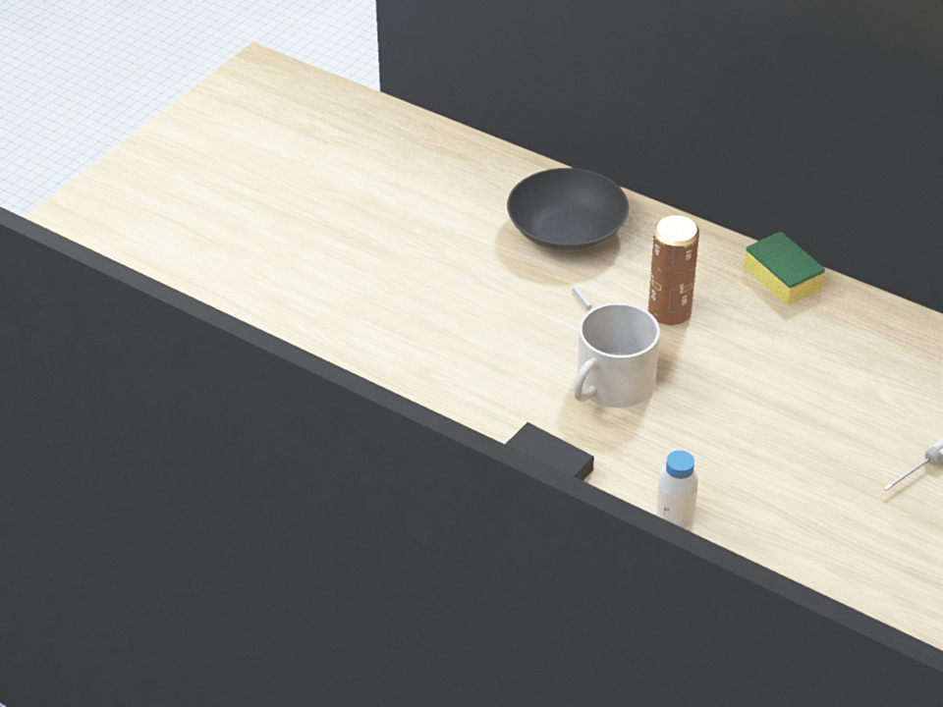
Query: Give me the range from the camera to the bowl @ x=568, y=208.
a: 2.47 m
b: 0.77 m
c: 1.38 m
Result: a: 2.47 m
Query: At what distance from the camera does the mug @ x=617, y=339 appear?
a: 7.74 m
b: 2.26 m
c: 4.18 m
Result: b: 2.26 m
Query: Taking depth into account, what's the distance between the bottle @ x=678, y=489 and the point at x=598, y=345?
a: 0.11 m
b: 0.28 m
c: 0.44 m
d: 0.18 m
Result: b: 0.28 m
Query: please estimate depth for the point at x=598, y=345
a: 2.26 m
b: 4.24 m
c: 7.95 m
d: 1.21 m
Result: a: 2.26 m
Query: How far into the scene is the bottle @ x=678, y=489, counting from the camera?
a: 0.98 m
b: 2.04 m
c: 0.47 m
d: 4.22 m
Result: b: 2.04 m
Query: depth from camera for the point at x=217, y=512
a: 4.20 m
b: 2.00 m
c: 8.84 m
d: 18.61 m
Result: b: 2.00 m
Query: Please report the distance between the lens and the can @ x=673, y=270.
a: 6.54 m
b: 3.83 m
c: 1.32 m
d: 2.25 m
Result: d: 2.25 m
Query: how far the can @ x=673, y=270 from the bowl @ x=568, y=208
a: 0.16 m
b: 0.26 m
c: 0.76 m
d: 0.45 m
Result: b: 0.26 m
